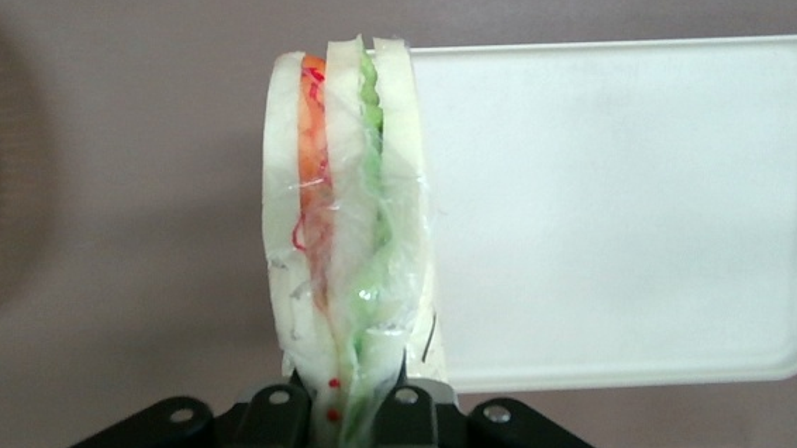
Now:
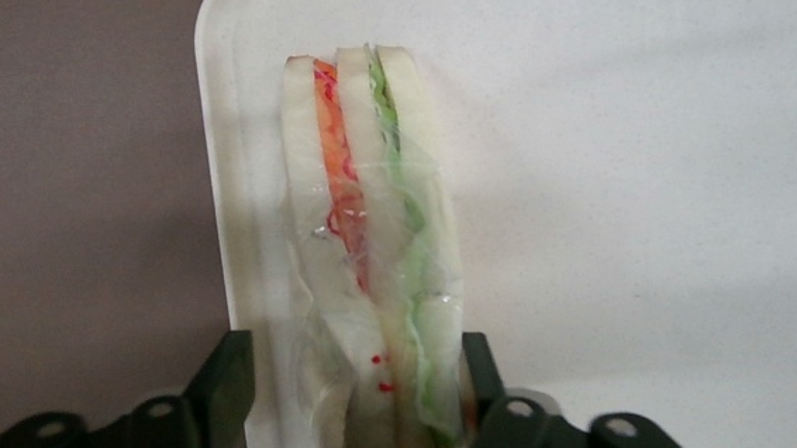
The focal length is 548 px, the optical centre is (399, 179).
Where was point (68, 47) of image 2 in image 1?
[246, 88]
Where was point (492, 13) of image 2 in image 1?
[480, 87]
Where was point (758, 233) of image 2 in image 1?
[605, 204]
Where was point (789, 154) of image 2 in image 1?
[621, 165]
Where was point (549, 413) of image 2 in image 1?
on the gripper
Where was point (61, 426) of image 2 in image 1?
on the gripper
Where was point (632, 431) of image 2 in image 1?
on the gripper
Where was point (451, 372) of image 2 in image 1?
moved
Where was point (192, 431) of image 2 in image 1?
on the gripper
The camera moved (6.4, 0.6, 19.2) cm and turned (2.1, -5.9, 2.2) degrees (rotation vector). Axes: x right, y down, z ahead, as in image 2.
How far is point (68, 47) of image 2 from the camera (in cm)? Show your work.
Same point in image 1: (246, 88)
Lens distortion: small
Without the rotation = (246, 88) rotated by (-2.1, 5.9, -2.2) degrees = (303, 115)
Parallax in x = 303 - 68 = 235 px
Pixels from centre = 303 - 399 = -96 px
Depth = (focal length × move right - pixels from centre × move ahead) / parallax = (548 × 6.4 - (-96) × 19.2) / 235 = (3507.2 - (-1843.2)) / 235 = 5350.4 / 235 = 22.8 cm
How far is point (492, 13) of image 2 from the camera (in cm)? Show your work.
Same point in image 1: (480, 87)
Lens distortion: small
Without the rotation = (480, 87) rotated by (-2.1, 5.9, -2.2) degrees = (535, 102)
Parallax in y = 102 - 13 = 89 px
Pixels from centre = 102 - 179 = -77 px
Depth = (focal length × move down - pixels from centre × move ahead) / parallax = (548 × 0.6 - (-77) × 19.2) / 89 = (328.8 - (-1478.4)) / 89 = 1807.2 / 89 = 20.3 cm
